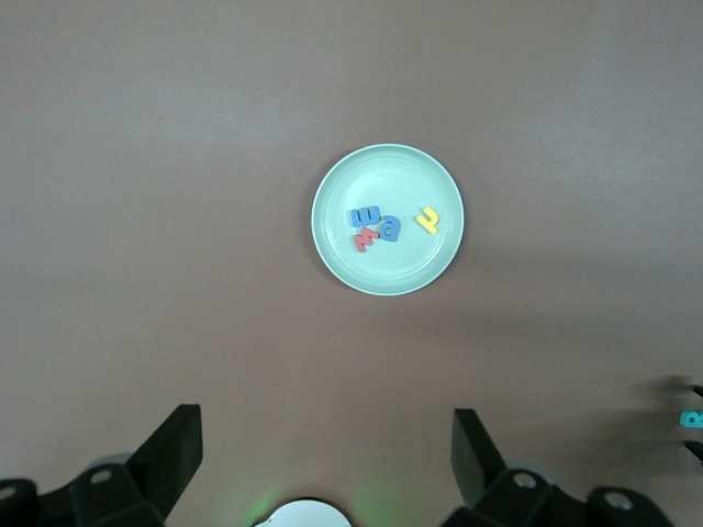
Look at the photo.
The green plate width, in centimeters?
19.9 cm wide.
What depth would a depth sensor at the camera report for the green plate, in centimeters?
Looks like 56.7 cm.
